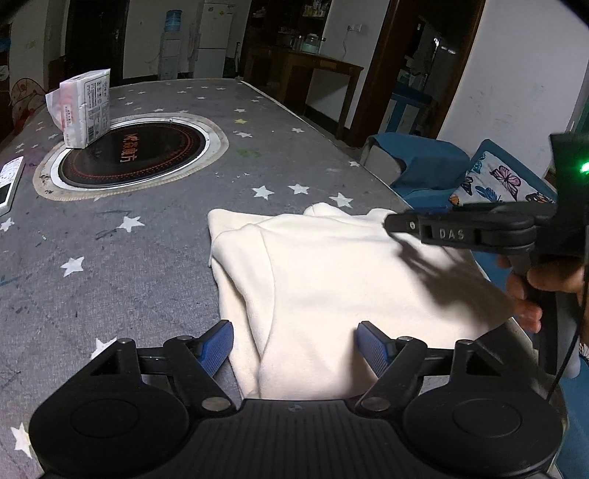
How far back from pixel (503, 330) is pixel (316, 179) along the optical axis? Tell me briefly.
Pixel (316, 179) is farther from the camera than pixel (503, 330) by 121 mm.
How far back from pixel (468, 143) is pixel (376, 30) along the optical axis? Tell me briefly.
Pixel (376, 30) is farther from the camera than pixel (468, 143) by 257 mm.
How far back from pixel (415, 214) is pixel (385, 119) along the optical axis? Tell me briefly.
Pixel (385, 119) is farther from the camera than pixel (415, 214) by 2331 mm.
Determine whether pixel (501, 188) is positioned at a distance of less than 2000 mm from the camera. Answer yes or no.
yes
